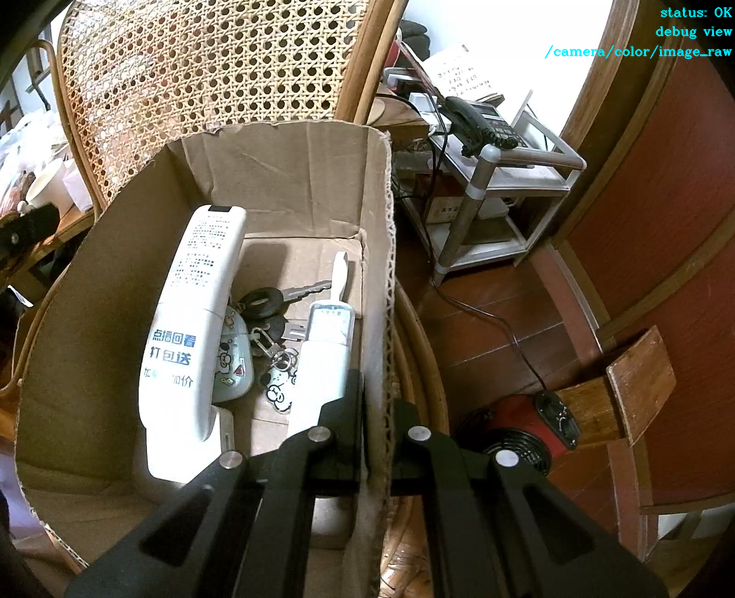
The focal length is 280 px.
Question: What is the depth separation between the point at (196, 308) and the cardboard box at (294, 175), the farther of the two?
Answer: about 49 mm

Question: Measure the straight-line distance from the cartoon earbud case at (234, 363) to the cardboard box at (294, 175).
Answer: about 131 mm

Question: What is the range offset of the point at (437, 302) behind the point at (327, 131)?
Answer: about 585 mm

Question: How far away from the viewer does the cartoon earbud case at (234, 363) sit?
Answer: about 151 mm

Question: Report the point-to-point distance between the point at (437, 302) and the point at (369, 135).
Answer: about 622 mm

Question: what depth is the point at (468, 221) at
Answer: about 541 mm

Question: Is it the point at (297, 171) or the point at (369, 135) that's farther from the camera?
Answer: the point at (297, 171)

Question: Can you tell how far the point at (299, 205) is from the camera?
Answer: about 203 mm

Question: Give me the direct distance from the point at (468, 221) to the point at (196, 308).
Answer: about 540 mm

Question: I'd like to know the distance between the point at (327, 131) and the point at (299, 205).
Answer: about 67 mm

